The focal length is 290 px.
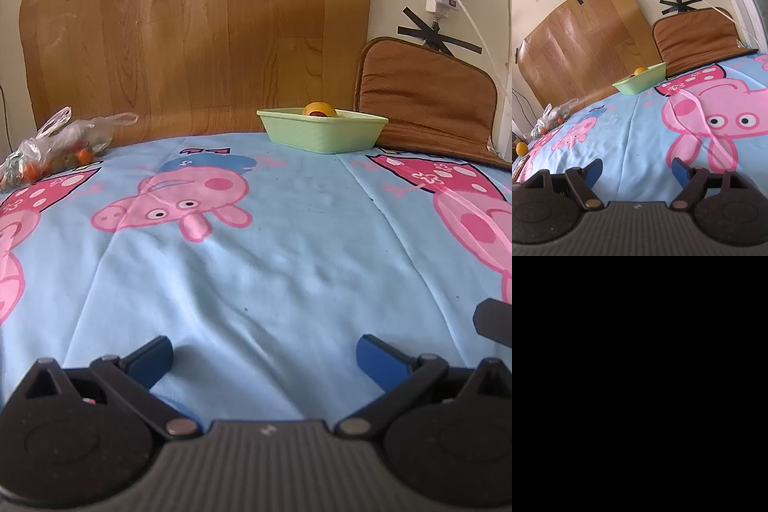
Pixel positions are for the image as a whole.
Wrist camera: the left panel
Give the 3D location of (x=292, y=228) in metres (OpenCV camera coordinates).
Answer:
(0.028, -0.022, 0.230)

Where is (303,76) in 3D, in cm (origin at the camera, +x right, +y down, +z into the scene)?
(9.1, -36.2, 50.5)

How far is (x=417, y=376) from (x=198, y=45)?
0.61 m

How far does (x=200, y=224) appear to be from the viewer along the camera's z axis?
0.24 m

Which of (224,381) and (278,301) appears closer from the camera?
(224,381)

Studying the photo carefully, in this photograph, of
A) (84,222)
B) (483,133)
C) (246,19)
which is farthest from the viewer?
(483,133)

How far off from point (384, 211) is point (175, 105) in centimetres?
49.2

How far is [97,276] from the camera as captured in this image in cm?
19.4

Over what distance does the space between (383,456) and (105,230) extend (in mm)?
263

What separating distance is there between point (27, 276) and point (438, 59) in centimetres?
76.7

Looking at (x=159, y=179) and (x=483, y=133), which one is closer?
(x=159, y=179)

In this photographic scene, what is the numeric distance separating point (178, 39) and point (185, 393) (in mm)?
597

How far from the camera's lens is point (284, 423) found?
59 mm

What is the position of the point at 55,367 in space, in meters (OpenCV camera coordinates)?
(-0.067, 0.036, 0.075)

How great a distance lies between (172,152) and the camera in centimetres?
43.5

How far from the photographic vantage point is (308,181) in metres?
0.30

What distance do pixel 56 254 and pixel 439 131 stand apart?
719 mm

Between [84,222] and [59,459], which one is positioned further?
[84,222]

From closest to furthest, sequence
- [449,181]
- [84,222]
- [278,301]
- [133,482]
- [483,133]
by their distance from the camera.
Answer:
[133,482]
[278,301]
[84,222]
[449,181]
[483,133]

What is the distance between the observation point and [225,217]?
0.807 ft

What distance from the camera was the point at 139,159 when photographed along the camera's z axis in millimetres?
417

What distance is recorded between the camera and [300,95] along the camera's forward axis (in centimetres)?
53.2

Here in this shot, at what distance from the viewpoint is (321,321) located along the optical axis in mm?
157
